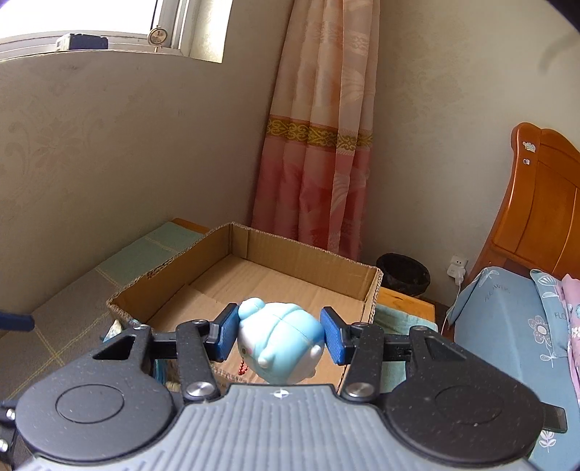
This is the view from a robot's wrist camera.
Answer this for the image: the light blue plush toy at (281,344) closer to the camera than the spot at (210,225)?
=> Yes.
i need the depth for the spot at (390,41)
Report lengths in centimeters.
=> 80.7 cm.
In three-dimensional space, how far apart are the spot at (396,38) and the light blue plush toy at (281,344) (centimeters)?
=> 123.8 cm.
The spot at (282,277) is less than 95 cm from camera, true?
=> Yes.
